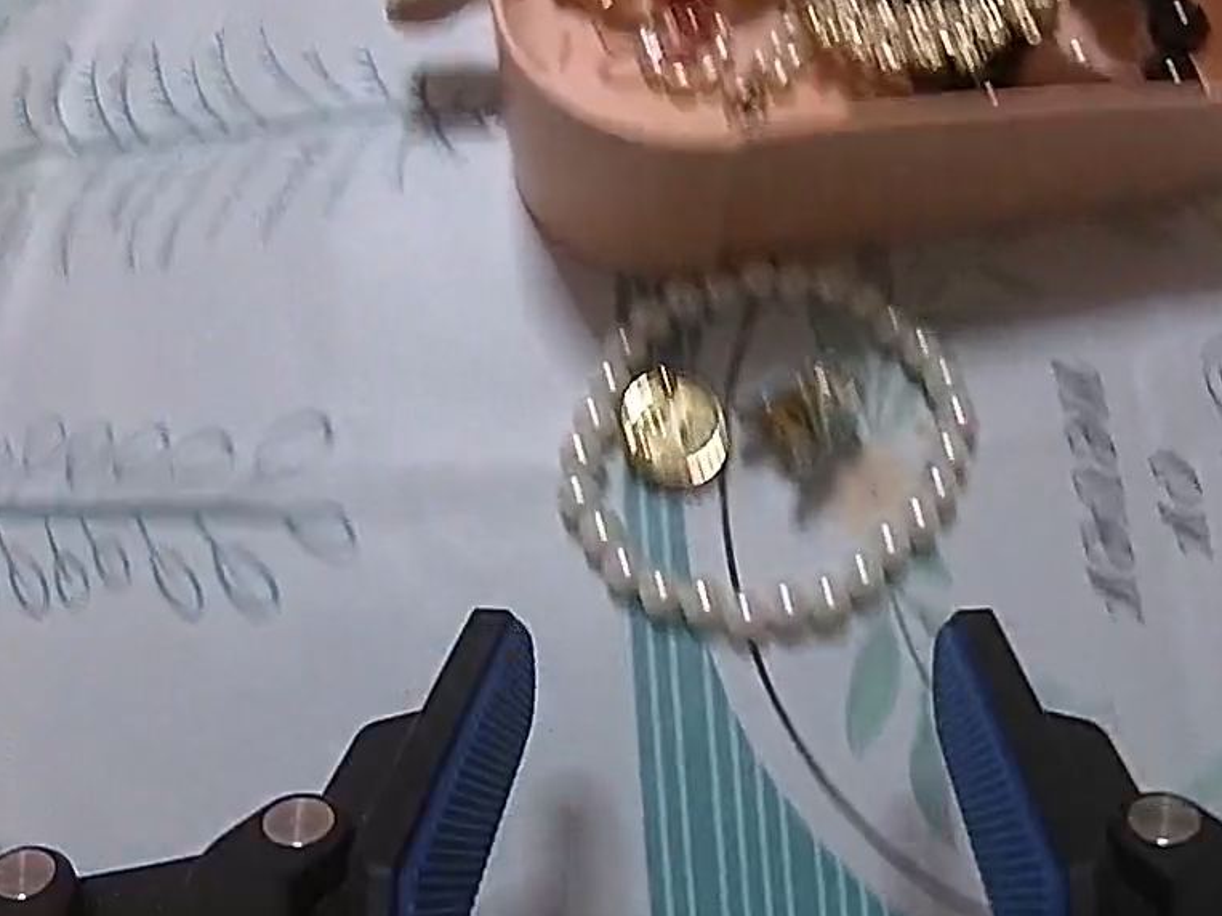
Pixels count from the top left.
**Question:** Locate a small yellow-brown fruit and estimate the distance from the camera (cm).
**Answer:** Can't see any small yellow-brown fruit.

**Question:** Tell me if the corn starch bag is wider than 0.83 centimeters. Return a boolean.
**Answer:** Not visible.

**Question:** depth of the gold coin charm
(Unit: cm)
**Answer:** 17.9

